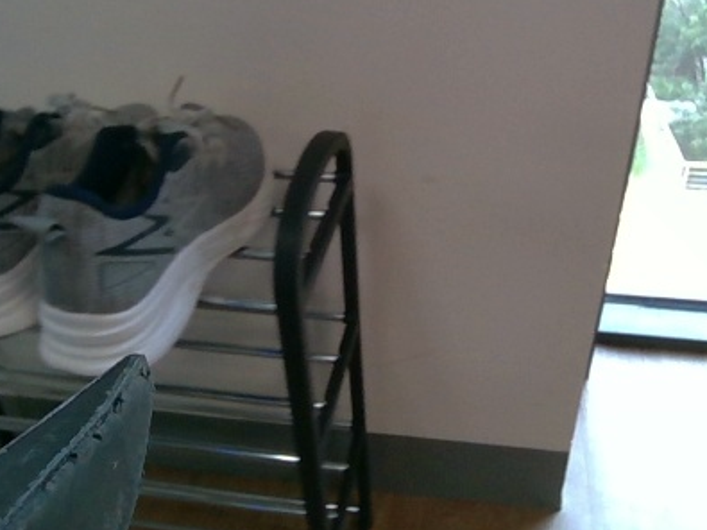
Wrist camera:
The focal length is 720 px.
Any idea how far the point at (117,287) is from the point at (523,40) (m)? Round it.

about 0.31 meters

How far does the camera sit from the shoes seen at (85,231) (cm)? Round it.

about 37 centimeters

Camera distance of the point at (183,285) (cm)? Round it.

about 43 centimeters

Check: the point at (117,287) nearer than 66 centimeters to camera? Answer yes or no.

yes

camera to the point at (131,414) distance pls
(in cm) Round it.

about 9 centimeters

